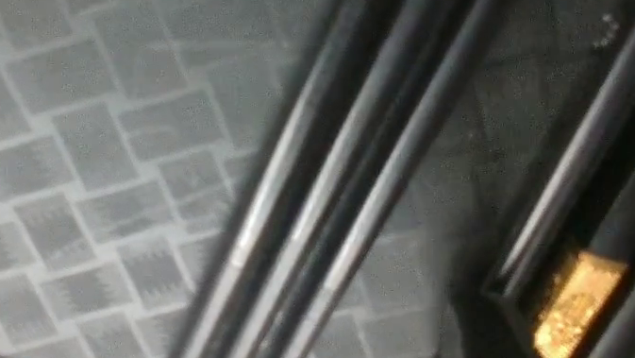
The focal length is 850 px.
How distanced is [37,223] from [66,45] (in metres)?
0.028

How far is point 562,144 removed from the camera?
0.378ft

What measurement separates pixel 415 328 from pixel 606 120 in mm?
41

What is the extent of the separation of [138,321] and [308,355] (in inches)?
1.04

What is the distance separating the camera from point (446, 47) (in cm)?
10.7

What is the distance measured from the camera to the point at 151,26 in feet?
0.340

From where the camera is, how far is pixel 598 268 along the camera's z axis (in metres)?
0.124

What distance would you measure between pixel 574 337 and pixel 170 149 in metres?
0.065

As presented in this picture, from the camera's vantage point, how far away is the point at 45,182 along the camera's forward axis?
0.374 ft

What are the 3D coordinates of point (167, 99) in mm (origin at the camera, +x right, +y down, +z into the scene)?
(-19, -10, 109)

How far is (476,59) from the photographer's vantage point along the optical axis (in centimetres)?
10.8

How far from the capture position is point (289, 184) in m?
0.116

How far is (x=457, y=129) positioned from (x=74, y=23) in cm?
5.1

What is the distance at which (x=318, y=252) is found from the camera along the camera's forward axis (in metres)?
0.122

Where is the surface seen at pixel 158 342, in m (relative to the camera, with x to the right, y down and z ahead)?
(-0.024, 0.025, 0.129)

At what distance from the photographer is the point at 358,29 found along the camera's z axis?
4.14 inches

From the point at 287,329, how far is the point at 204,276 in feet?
0.052

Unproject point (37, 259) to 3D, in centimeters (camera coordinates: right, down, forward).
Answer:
(-4.0, 1.2, 12.1)
